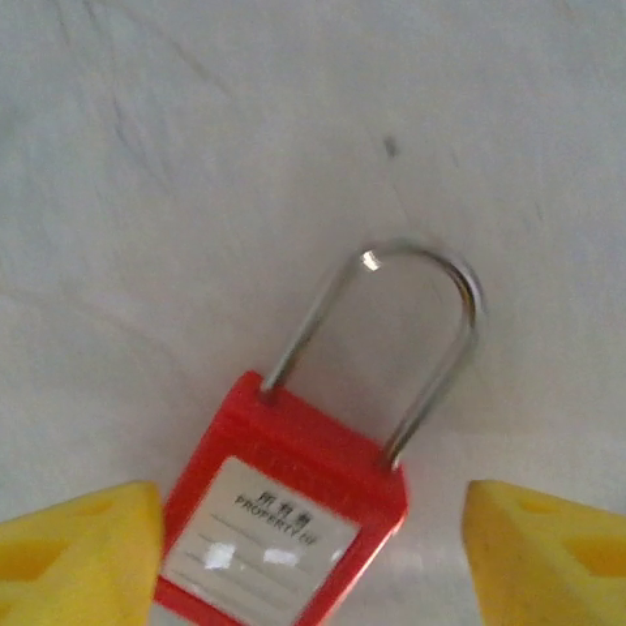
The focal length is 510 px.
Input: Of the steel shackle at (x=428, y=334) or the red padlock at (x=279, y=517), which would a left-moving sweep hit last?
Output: The red padlock
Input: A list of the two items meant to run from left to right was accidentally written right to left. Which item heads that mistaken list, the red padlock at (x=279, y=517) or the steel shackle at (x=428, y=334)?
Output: The steel shackle
